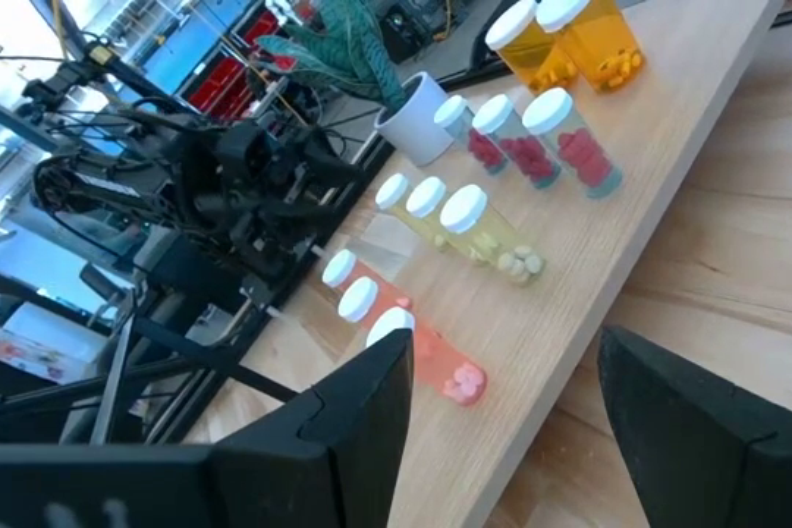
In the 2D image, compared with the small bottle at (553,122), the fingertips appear lower.
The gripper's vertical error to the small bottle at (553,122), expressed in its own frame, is 4 centimeters up.
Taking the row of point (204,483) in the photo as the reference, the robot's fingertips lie above it.
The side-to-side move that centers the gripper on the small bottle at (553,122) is 4 centimeters right.
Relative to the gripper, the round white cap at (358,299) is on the left.
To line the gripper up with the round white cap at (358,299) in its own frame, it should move 7 centimeters left and 5 centimeters down.
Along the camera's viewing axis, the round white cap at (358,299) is 26 centimeters out.
